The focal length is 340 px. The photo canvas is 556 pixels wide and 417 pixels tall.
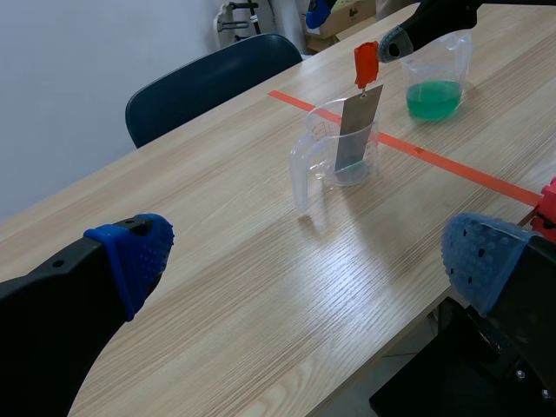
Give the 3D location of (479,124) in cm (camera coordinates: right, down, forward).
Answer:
(27.5, -12.6, 46.8)

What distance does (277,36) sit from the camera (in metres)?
0.799

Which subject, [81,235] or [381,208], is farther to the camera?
[81,235]

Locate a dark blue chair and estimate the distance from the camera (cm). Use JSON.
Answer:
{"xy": [209, 87], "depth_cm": 75.7}

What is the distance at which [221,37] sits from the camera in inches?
79.90

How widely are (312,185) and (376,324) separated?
215 millimetres

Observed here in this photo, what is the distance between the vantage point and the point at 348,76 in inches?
26.77

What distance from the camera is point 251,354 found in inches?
12.41

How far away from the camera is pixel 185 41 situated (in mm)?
1680

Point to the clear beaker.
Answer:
(334, 148)

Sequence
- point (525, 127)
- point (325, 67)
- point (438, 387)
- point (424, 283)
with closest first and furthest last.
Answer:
point (424, 283), point (525, 127), point (438, 387), point (325, 67)

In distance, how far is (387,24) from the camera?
32.70 inches

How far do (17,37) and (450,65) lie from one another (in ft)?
3.256

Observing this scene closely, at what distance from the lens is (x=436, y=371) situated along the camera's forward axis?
1.696 ft

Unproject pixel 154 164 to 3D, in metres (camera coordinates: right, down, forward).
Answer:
(-0.230, -0.093, 0.620)

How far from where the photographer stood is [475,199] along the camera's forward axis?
1.239 feet

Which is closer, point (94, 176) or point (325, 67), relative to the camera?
point (94, 176)

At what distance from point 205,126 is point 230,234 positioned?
328 mm

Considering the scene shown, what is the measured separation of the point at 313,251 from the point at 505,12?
2.320ft
